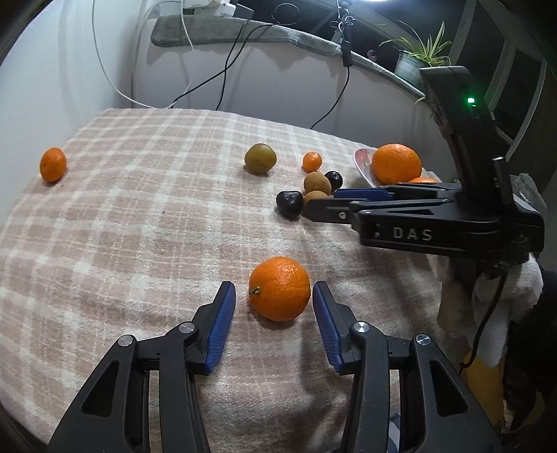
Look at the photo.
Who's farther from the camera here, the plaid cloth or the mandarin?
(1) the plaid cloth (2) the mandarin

1

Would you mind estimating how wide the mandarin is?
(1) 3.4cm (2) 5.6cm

1

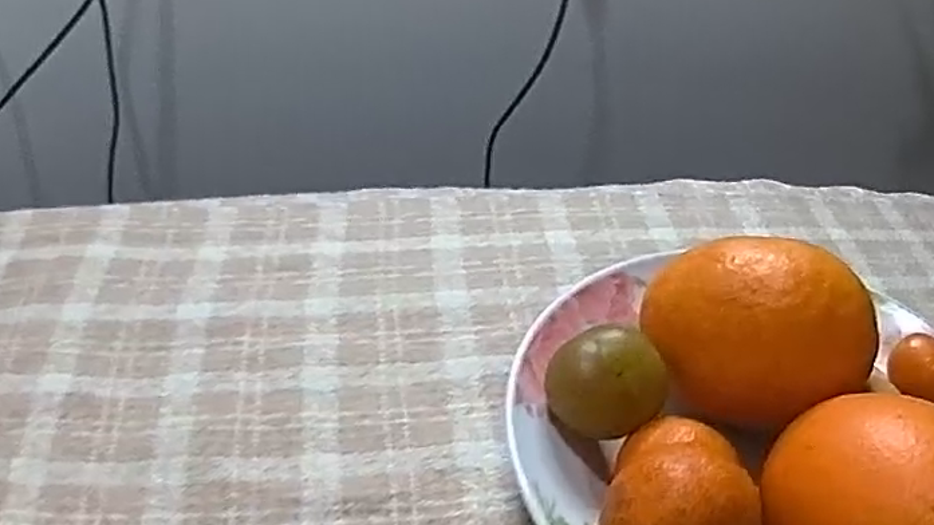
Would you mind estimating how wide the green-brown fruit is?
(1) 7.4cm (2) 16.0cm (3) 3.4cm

3

